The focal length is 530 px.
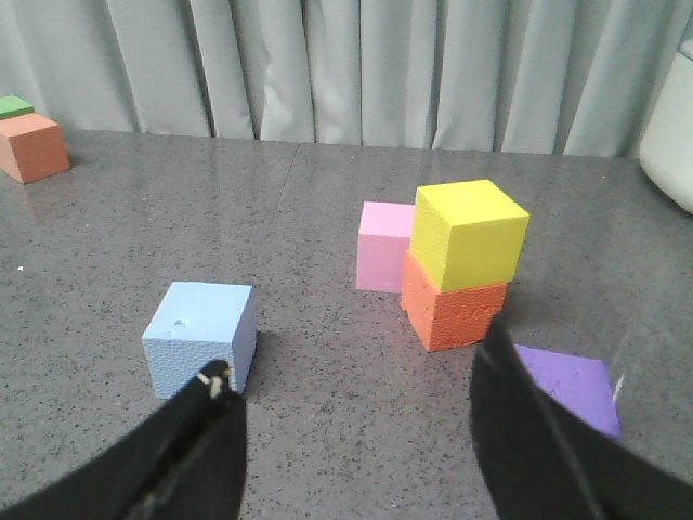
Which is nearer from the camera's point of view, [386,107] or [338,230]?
[338,230]

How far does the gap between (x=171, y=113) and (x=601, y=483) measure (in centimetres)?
78.8

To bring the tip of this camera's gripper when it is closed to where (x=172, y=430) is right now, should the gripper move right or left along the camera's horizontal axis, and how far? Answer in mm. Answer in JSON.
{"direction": "left", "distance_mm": 30}

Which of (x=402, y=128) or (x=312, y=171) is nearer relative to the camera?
(x=312, y=171)

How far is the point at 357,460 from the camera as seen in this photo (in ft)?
1.13

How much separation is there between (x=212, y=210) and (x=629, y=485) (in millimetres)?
576

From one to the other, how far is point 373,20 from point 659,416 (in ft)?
1.77

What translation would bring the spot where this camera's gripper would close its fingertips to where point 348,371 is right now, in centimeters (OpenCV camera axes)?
(0.1, 6.3, 29.2)

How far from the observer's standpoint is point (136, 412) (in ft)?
1.22

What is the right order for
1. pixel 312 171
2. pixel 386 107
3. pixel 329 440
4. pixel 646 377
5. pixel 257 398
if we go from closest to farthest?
1. pixel 329 440
2. pixel 257 398
3. pixel 646 377
4. pixel 312 171
5. pixel 386 107

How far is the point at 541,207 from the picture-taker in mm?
637

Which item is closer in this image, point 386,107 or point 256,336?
point 256,336

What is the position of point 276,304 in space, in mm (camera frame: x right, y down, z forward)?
(-59, 51, 472)

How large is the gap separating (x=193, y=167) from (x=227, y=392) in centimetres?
63.7

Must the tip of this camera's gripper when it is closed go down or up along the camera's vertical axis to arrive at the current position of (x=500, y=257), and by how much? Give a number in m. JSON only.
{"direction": "up", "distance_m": 0.025}

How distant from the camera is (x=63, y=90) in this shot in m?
0.77

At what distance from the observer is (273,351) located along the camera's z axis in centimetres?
42.3

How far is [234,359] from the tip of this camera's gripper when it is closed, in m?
0.26

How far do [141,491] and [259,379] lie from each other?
0.34 m

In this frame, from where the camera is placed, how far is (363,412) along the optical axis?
0.38 meters

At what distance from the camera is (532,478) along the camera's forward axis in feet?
0.27

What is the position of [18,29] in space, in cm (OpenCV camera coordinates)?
(-43.5, -29.2, 72.1)

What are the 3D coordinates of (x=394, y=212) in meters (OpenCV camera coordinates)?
(0.047, -0.032, 0.489)

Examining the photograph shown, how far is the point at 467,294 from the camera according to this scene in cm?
40.3

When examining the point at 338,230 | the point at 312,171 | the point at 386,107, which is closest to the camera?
the point at 338,230

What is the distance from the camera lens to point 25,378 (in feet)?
1.29

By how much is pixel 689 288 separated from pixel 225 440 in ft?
1.76
